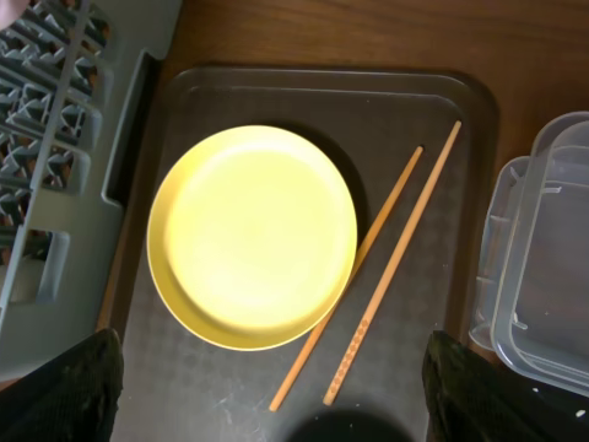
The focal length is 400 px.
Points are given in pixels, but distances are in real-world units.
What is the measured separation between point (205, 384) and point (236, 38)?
0.320m

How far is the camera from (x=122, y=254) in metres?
0.377

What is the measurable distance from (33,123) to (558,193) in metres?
0.490

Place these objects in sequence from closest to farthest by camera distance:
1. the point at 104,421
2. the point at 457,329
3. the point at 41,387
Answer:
the point at 41,387
the point at 104,421
the point at 457,329

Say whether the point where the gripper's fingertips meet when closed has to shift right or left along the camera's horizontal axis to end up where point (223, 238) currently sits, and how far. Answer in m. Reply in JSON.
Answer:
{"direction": "left", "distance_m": 0.056}

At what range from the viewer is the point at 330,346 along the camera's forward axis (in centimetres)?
31.6

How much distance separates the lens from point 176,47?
0.396 m

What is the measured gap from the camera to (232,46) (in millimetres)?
378

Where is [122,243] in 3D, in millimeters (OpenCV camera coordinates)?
(-168, 22, 378)

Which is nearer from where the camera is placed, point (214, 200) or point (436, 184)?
point (436, 184)

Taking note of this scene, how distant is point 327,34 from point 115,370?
0.337m

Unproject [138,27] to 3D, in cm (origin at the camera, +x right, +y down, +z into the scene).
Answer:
(-14.4, -17.8, 35.5)

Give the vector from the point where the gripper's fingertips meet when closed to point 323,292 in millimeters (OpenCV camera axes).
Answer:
(29, 23, 225)

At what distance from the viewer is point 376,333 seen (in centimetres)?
30.8

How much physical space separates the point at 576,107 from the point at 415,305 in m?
0.183

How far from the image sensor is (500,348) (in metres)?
0.199

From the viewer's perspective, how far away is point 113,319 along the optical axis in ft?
1.218

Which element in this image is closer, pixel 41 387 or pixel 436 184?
pixel 41 387

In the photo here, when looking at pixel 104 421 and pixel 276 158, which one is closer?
pixel 104 421

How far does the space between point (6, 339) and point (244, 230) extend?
8.13 inches

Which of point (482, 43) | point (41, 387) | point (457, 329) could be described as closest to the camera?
point (41, 387)

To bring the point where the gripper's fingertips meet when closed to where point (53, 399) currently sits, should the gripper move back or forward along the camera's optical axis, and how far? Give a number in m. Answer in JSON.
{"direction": "back", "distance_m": 0.025}

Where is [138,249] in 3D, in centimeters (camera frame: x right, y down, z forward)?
(-15.0, 2.8, 37.4)

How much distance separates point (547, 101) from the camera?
30.2cm

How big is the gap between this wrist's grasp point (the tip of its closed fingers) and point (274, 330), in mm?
238

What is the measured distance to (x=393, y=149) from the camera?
323 mm

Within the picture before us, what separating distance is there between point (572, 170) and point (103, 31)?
0.379 metres
